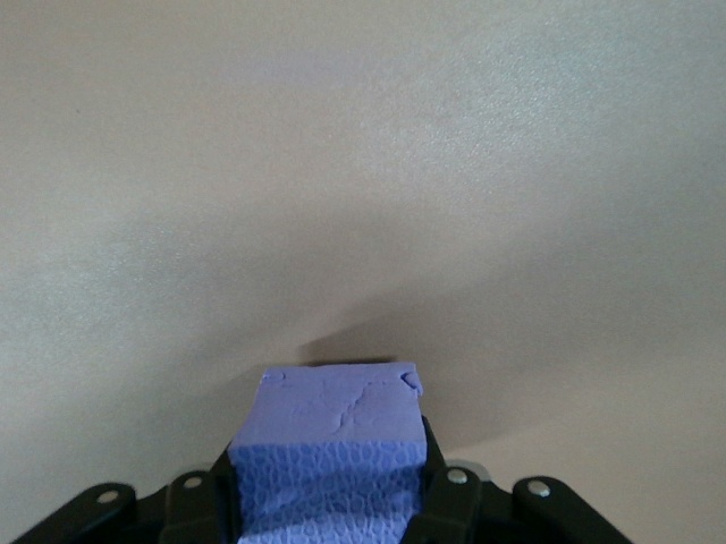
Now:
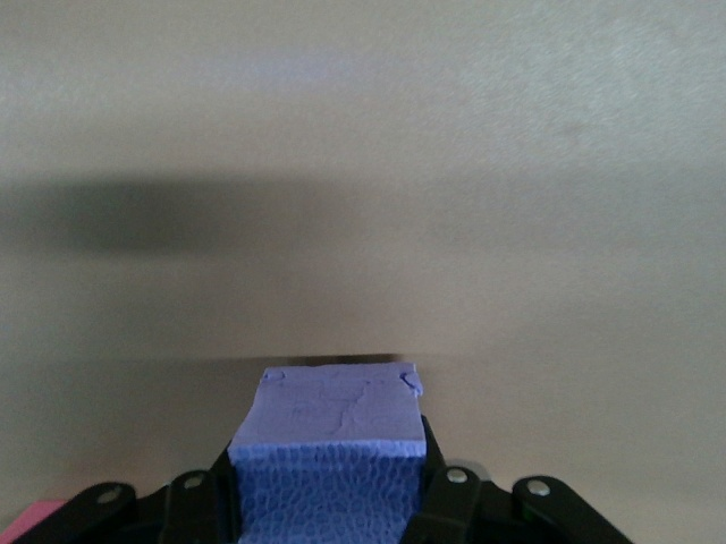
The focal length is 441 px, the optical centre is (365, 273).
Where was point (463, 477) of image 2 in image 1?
on the gripper
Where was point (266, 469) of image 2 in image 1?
moved
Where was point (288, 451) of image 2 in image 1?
moved
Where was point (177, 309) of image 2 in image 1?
out of view
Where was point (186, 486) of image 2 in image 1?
on the gripper
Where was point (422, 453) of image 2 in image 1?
on the gripper
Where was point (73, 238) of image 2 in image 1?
out of view
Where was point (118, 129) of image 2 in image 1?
out of view
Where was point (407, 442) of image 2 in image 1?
moved
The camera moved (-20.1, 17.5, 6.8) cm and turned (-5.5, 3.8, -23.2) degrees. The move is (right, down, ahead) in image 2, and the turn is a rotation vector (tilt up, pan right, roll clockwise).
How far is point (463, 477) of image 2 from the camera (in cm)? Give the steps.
Same point in image 1: it moves with the camera, so can't triangulate
Depth by eye: about 11.3 cm
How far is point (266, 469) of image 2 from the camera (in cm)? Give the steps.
Same point in image 1: it moved, so can't triangulate
Depth by eye: about 11.9 cm
